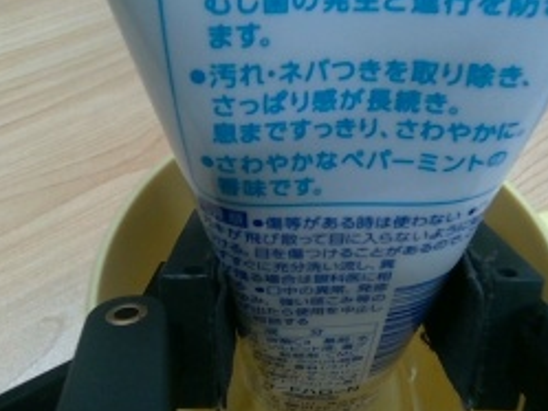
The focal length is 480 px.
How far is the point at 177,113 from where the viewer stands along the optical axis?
0.055 m

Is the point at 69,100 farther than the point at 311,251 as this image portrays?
Yes

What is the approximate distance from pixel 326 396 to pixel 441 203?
0.055 m

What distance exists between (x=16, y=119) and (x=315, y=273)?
0.726 feet

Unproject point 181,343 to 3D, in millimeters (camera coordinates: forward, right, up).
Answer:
(76, -15, -22)

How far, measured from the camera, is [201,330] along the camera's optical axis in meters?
0.075

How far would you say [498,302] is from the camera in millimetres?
73

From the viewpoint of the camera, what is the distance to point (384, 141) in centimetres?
5.5

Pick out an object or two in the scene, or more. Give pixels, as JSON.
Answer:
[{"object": "mug", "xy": [135, 231]}]

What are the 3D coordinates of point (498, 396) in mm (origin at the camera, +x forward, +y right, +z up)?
(77, 37, -32)

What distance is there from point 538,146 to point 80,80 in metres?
0.238

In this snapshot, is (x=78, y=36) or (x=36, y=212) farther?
(x=78, y=36)

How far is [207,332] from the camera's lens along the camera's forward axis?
0.075 meters

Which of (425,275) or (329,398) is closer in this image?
(425,275)

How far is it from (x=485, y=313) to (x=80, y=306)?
0.159 meters

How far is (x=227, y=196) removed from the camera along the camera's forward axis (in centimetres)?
6.2

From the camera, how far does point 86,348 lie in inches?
2.43

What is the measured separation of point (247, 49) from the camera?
47mm
